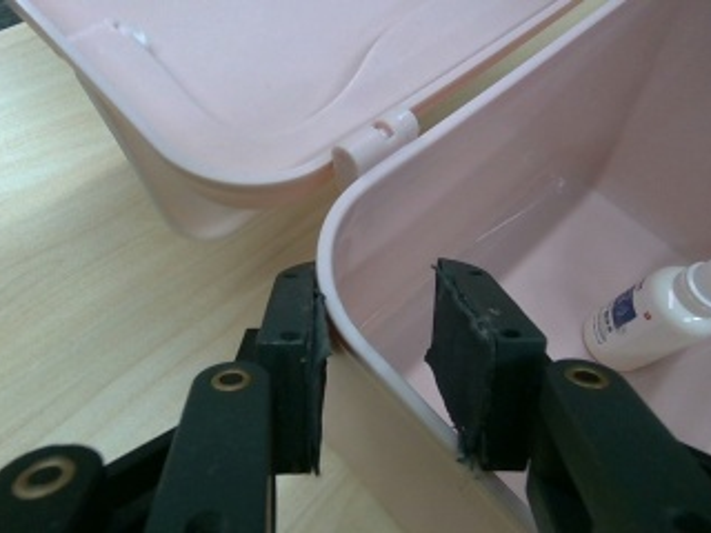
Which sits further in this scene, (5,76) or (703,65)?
(5,76)

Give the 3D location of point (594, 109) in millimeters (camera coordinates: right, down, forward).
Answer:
(109, -72, 224)

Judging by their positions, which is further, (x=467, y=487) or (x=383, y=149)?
(x=383, y=149)

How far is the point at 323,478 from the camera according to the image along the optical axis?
0.626 ft

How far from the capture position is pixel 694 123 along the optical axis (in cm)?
22.4

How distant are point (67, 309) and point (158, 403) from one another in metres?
0.061

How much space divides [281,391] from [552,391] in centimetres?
3.9

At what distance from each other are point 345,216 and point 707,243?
0.233 m

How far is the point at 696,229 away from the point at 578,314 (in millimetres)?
77

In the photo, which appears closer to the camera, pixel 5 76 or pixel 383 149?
pixel 383 149

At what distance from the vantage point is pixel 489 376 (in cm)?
7.5

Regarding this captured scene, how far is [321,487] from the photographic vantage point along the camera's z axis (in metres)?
0.189

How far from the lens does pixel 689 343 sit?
0.191 metres

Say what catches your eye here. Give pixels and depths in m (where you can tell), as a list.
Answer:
- hinge (374, 145)
- small white dropper bottle (676, 307): 0.185 m

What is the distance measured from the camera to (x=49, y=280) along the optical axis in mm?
215

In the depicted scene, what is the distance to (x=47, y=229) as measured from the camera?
0.743ft

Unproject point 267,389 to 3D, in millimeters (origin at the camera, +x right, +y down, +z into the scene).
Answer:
(-12, 17, 67)

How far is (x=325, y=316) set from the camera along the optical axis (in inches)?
3.57
